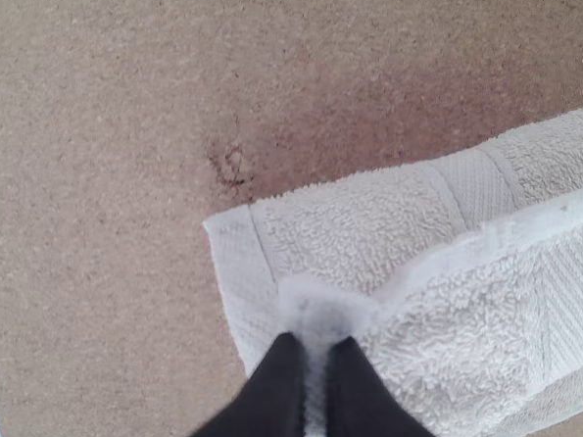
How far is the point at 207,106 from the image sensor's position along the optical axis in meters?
0.169

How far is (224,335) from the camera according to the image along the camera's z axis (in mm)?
181

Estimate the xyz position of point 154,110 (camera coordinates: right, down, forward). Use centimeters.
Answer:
(-4.5, -3.5, 16.9)

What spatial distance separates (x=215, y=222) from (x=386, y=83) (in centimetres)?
7.1

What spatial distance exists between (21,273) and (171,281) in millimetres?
61

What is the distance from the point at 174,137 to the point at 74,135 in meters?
0.037

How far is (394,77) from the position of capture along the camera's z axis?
0.171m

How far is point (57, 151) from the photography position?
0.556ft

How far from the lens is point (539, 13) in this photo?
0.168 m

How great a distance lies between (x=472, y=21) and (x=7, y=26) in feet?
0.561

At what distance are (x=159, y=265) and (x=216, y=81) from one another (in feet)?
0.208

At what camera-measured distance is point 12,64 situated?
16.4 centimetres

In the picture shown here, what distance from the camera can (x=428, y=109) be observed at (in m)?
0.173

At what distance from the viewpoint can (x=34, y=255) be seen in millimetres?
174

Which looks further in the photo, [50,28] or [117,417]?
[117,417]

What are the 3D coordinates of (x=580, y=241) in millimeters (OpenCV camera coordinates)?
(79, 6, 129)

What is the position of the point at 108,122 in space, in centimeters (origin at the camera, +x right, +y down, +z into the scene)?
(-6.2, -3.2, 16.9)

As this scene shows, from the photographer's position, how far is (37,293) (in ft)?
0.579

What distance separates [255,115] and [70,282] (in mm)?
88
